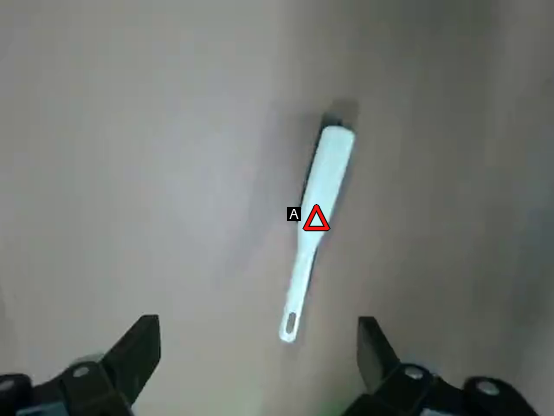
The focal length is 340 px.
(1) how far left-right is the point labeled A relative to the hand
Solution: right: 5.3 cm
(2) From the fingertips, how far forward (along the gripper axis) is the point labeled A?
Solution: 28.9 cm
